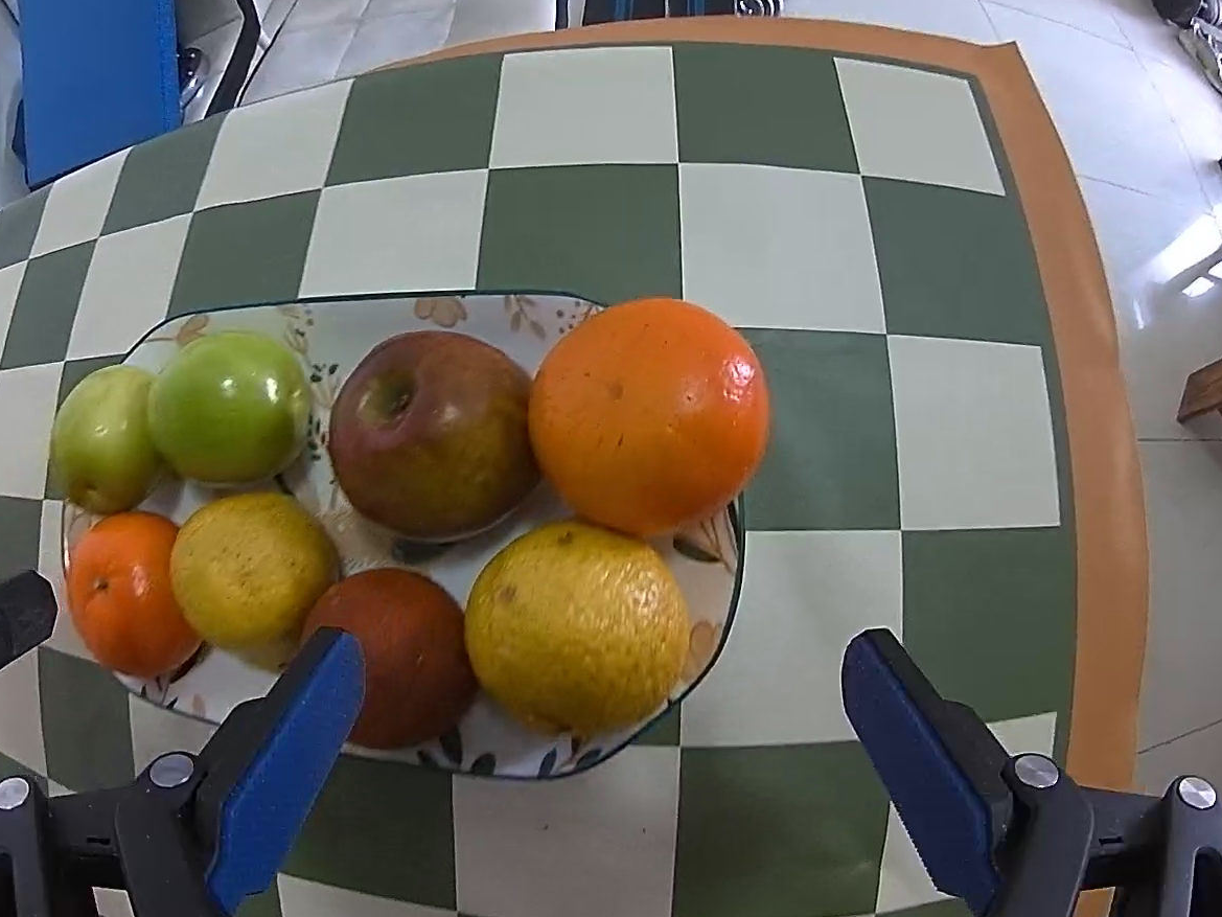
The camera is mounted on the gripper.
- Is the orange seen at (649, 415) under 10 centimeters across?
[A] Yes
[B] No
- A
- If the red apple stays put, which way does the orange seen at (649, 415) go to reach it, right or left?
[A] right
[B] left
- B
- With respect to the picture, does the red apple head down or up to reach the oval flower-patterned plate seen at (708, 635)?
[A] down
[B] up
- A
